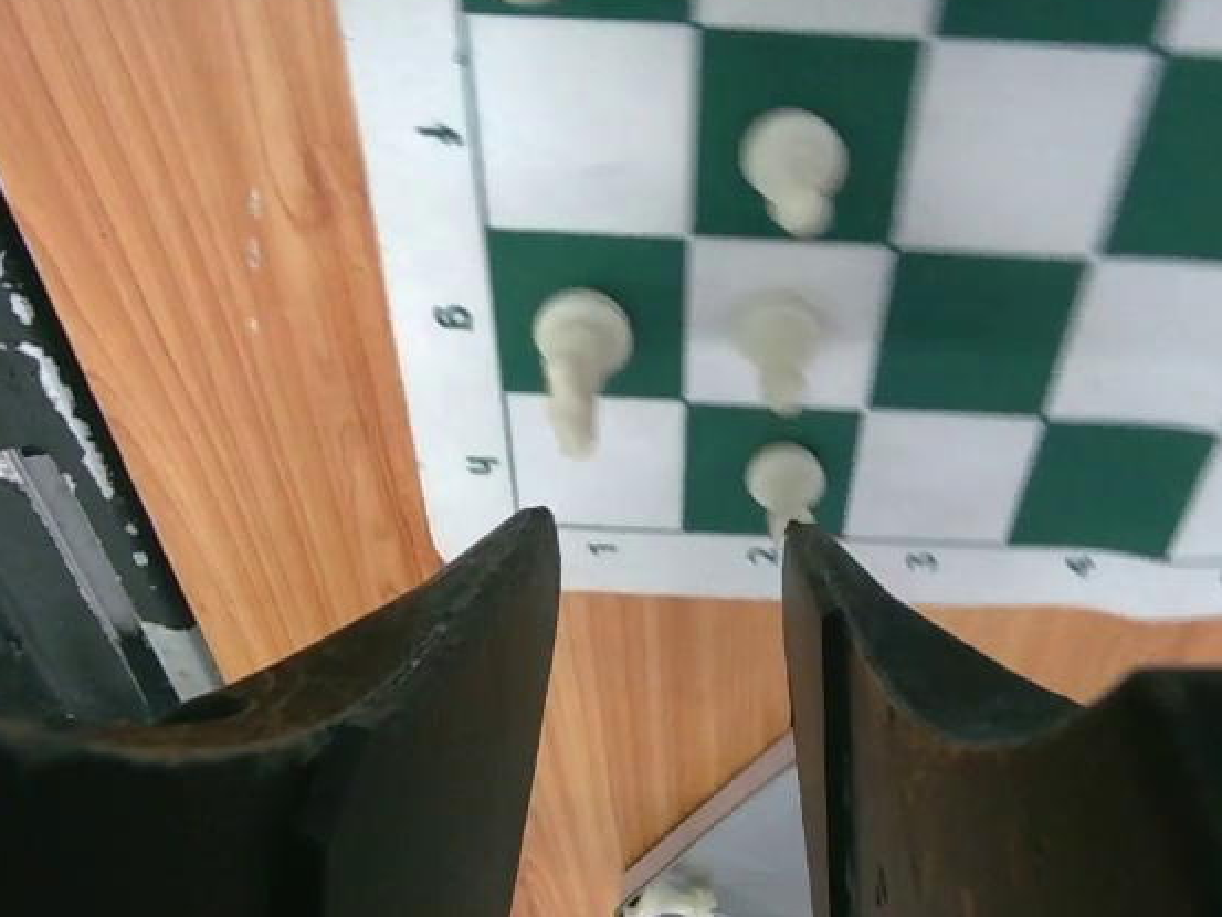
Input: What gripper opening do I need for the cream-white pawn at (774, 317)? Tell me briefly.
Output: About 1.5 centimeters.
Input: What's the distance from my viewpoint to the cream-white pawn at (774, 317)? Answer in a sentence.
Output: I'd estimate 18.0 centimeters.
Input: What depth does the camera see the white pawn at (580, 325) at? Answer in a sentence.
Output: The depth is 18.0 centimeters.
